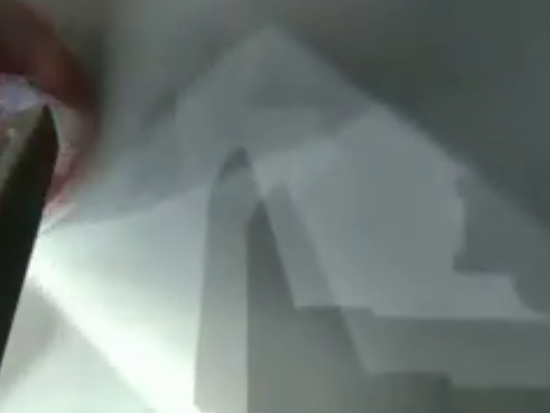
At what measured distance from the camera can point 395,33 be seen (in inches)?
8.68

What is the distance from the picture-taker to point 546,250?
197 millimetres

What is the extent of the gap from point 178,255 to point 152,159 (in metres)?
0.03

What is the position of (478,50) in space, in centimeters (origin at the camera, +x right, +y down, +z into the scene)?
(5.9, -4.5, 21.5)

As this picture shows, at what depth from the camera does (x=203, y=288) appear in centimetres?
20.8

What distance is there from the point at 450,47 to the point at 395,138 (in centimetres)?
3.3

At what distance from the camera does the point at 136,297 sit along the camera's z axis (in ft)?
0.69

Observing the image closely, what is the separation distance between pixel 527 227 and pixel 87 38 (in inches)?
5.56

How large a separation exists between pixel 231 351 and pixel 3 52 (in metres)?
0.09

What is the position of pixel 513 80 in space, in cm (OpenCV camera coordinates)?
(6.8, -3.6, 21.1)

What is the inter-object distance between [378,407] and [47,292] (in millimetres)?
95

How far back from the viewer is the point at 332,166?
0.21 m

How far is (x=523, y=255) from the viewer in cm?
19.7

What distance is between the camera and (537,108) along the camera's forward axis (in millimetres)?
208

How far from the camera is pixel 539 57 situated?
0.695ft

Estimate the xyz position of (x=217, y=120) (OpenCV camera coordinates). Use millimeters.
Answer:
(-16, -25, 221)

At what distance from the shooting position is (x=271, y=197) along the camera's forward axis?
0.21 metres

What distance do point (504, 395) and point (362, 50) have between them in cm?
10.2
